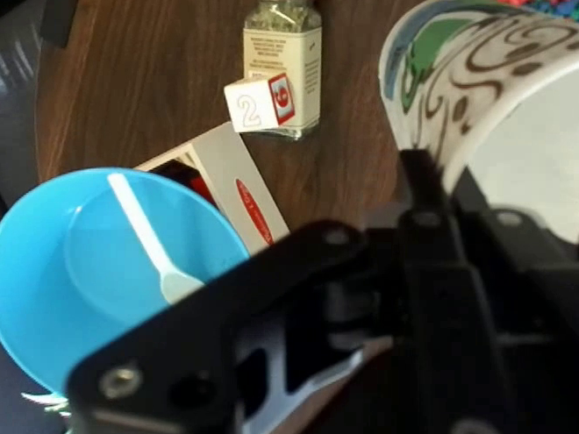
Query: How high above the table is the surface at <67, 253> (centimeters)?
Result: 7.9 centimetres
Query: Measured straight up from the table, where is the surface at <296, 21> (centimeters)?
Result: 3.9 centimetres
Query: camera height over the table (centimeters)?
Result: 41.9 centimetres
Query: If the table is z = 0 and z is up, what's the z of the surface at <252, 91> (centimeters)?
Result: 7.4 centimetres
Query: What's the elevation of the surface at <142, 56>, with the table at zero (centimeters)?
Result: 0.0 centimetres
